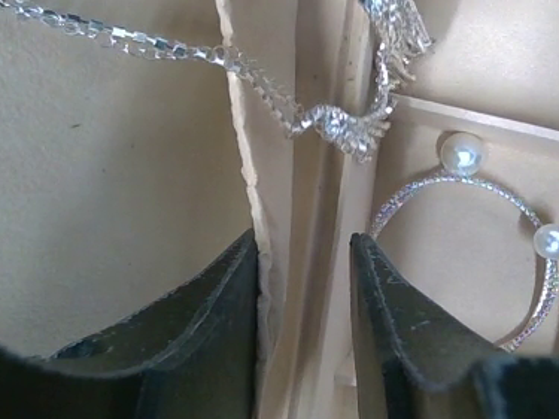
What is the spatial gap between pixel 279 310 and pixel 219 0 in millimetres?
72

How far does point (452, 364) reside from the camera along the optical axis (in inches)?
2.78

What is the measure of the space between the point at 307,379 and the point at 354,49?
0.312 ft

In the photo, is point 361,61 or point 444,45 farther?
point 444,45

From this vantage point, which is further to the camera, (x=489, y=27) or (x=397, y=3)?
(x=489, y=27)

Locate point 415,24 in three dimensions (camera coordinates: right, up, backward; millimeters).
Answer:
(49, 67, -204)

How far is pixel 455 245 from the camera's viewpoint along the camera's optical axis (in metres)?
0.21

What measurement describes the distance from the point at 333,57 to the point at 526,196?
0.09 m

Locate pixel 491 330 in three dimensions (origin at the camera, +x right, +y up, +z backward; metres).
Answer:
(0.075, -0.043, -0.202)

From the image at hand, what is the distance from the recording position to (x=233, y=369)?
3.98 inches

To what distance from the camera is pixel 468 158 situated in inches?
8.14

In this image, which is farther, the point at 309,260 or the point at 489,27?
the point at 489,27

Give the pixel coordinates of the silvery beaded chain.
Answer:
(82,17)

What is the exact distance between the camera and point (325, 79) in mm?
166

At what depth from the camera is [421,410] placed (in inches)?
1.81

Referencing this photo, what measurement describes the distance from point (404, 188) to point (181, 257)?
0.331 ft

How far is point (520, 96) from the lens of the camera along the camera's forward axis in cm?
20.6

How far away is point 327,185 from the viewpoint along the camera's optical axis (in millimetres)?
167
